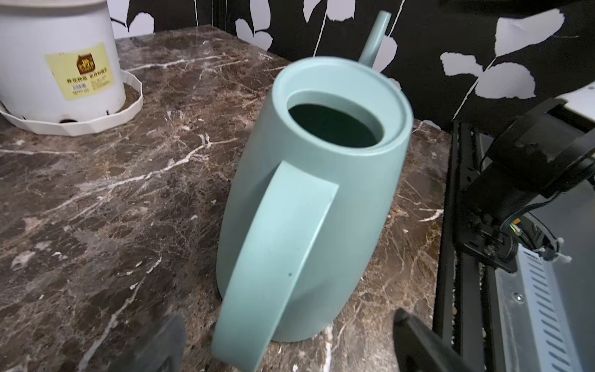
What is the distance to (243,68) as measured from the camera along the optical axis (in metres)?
0.549

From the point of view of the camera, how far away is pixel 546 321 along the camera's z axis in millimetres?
274

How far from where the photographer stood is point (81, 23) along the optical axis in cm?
25.1

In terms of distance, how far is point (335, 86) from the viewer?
144 mm

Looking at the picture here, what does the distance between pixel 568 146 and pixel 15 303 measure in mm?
513

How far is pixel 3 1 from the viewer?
0.651 ft

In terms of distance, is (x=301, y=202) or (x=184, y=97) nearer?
(x=301, y=202)

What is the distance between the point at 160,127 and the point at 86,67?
100 millimetres

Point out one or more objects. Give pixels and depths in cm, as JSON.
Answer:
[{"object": "handle", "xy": [278, 262], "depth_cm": 9.4}]

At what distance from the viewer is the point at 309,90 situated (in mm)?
139

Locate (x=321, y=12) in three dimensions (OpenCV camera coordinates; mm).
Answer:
(59, -421, 630)

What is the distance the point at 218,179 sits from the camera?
30.4 centimetres

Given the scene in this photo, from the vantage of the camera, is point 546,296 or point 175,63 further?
point 175,63

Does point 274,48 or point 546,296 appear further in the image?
point 274,48

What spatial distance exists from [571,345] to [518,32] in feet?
1.689

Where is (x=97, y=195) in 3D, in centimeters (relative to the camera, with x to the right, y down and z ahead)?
(-21.2, 1.0, 24.8)

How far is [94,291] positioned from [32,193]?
0.133m

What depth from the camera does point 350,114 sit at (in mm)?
143
